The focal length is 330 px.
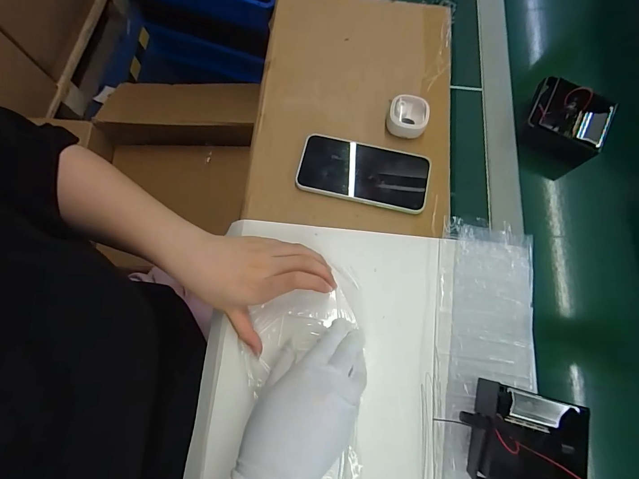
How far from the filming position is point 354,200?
40.2cm

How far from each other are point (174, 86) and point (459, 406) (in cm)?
104.8

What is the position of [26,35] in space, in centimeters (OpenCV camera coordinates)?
(-98.7, -68.6, 112.4)

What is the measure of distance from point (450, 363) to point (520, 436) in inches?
3.27

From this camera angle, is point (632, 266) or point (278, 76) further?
point (632, 266)

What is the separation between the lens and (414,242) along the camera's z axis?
391 millimetres

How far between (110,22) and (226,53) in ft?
3.118

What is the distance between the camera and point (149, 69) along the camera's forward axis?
1.472m

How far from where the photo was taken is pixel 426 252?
38.5cm

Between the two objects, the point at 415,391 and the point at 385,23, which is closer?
the point at 415,391

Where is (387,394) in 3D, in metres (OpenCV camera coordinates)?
(0.073, 0.165, 0.357)

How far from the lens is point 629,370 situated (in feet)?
2.467

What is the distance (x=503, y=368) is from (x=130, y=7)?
6.555ft

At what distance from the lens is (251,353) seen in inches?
13.87

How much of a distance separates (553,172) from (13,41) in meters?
1.583

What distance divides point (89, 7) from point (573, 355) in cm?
201.0

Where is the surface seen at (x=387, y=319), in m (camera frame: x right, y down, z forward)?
(0.076, 0.090, 0.376)

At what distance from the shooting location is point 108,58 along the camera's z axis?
60.13 inches

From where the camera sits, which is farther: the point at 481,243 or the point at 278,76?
the point at 278,76

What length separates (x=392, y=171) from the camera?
1.339 feet

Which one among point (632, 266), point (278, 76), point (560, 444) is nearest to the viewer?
point (560, 444)

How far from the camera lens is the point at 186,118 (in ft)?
2.877

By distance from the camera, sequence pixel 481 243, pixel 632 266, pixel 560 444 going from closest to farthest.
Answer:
pixel 560 444 < pixel 481 243 < pixel 632 266
